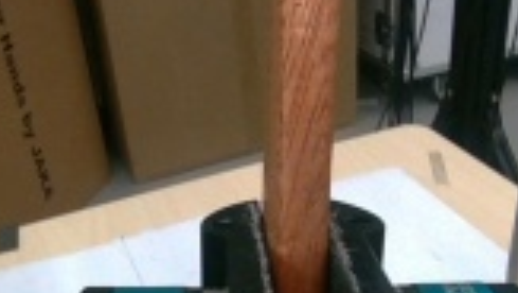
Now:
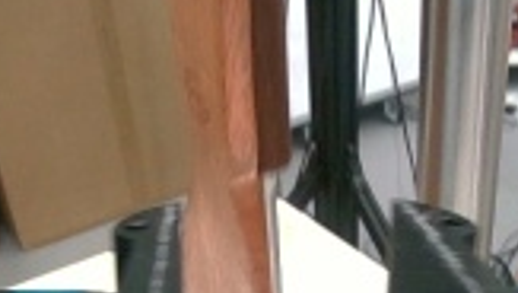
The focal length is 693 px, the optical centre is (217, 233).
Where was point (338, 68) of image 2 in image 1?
[489, 6]
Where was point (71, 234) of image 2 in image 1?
[185, 170]
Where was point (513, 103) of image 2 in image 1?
out of view
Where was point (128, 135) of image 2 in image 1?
[250, 73]
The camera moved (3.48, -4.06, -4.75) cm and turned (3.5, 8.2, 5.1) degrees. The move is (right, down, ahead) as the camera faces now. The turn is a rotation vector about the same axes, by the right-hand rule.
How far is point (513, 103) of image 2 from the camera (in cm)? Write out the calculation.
Same point in image 1: out of view, so can't triangulate
Depth ≈ 249.6 cm
